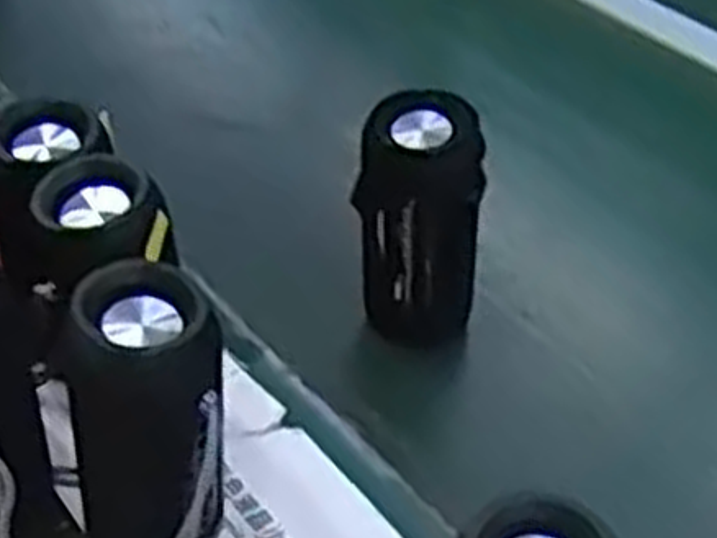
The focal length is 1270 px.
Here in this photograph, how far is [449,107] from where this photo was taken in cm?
69.8

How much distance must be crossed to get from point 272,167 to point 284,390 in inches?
25.54

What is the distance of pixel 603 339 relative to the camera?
2.643ft

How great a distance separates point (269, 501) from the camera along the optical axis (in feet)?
2.108

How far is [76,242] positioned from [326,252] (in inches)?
33.34

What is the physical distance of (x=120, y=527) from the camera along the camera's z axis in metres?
0.589

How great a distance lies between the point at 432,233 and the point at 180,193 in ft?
2.038

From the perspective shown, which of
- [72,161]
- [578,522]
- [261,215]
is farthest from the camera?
[261,215]

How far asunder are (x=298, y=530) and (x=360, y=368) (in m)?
0.162

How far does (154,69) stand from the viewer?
47.50 inches

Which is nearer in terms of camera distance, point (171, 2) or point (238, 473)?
point (238, 473)

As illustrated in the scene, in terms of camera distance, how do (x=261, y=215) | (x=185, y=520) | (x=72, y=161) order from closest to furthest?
(x=185, y=520) < (x=72, y=161) < (x=261, y=215)

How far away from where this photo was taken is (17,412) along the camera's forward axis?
0.574 metres

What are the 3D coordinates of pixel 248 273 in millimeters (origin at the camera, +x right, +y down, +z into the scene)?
(-121, 6, 1393)

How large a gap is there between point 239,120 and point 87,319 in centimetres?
77.9

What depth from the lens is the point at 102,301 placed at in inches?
21.02

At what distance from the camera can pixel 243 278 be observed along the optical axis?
1392 millimetres

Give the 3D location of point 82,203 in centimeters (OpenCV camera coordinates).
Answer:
(-13.0, -3.1, 60.2)

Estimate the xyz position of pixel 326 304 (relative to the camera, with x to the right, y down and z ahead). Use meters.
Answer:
(-0.037, 0.042, 1.465)

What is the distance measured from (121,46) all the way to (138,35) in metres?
0.020

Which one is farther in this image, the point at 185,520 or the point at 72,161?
the point at 72,161

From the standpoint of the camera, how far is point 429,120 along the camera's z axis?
691 millimetres

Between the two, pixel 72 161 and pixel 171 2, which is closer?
pixel 72 161
